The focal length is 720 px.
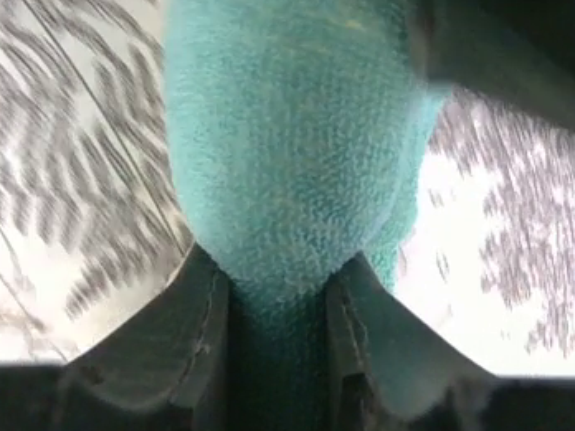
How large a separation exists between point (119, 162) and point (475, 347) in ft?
0.377

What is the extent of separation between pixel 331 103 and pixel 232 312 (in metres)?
0.034

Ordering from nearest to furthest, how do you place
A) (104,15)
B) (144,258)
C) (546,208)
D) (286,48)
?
(286,48) → (104,15) → (144,258) → (546,208)

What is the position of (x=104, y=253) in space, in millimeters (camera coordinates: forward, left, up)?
(161, 41, -8)

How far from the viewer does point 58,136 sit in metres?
0.150

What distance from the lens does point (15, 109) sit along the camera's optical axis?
5.71 inches

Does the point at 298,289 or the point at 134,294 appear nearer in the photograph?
the point at 298,289

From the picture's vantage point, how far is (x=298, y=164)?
0.343 ft

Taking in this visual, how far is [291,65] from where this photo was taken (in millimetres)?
101

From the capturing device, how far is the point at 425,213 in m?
0.187

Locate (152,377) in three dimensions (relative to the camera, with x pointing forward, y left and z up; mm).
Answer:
(75, 14, -17)

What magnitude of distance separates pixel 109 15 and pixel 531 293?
140 mm

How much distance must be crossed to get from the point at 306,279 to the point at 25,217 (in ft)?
0.240

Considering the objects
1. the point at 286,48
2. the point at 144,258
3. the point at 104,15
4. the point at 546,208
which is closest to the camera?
the point at 286,48

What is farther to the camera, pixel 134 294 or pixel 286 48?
pixel 134 294

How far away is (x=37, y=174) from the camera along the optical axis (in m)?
0.151

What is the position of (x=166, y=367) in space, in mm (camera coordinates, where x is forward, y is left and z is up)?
(79, 13, -16)

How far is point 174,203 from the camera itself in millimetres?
163

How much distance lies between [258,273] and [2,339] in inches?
3.15

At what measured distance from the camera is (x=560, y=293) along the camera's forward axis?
0.698 feet

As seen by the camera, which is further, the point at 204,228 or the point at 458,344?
the point at 458,344

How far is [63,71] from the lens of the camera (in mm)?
146
